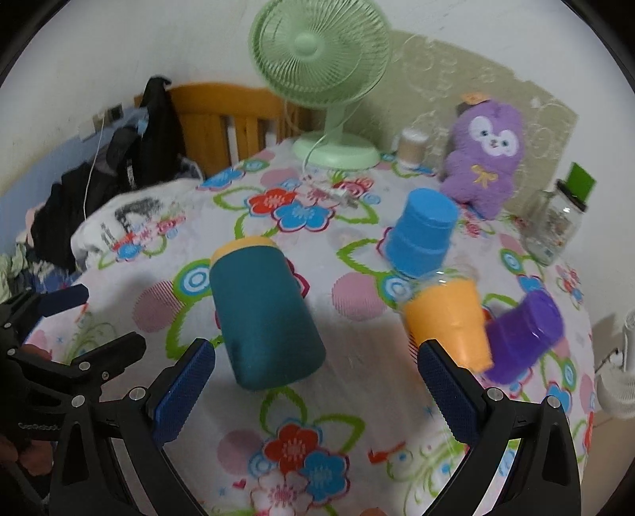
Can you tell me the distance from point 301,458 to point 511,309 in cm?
20.8

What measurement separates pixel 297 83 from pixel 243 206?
0.669 feet

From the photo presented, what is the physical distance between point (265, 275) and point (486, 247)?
31.7 centimetres

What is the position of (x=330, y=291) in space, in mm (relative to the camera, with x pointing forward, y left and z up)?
(231, -13, -18)

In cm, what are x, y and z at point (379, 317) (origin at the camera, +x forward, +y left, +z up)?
(21.5, -5.7, -4.2)

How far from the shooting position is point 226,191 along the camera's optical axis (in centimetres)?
33.4

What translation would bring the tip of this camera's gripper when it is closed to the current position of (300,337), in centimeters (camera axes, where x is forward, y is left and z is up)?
(2.1, 1.1, -0.5)

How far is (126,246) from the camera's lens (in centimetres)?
25.0

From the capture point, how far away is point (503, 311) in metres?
0.225

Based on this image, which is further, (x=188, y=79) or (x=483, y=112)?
(x=188, y=79)

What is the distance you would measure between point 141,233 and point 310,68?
322 millimetres

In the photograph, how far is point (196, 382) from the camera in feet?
0.287

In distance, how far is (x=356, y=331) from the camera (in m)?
0.204

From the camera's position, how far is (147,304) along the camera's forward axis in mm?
203

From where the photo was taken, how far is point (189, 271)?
234mm

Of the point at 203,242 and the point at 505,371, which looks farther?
the point at 203,242

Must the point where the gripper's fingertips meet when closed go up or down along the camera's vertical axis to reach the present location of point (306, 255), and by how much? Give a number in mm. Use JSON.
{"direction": "up", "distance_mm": 54}

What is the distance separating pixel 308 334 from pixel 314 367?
0.023 meters

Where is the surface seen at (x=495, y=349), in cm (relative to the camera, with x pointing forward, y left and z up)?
(16.1, -15.5, -6.7)

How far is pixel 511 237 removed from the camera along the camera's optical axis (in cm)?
32.5

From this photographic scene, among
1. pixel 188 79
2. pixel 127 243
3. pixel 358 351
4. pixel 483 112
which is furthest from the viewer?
pixel 188 79

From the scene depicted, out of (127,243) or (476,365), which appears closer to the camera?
(476,365)

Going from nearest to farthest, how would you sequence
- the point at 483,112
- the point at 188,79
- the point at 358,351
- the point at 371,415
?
the point at 371,415, the point at 358,351, the point at 483,112, the point at 188,79

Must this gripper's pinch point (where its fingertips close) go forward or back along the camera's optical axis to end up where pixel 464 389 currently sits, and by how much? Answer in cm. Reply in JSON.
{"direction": "back", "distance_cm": 6.2}

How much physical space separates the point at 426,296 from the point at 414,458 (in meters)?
0.127

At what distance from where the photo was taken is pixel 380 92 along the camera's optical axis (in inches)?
15.44

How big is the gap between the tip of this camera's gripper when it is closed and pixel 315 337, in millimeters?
31
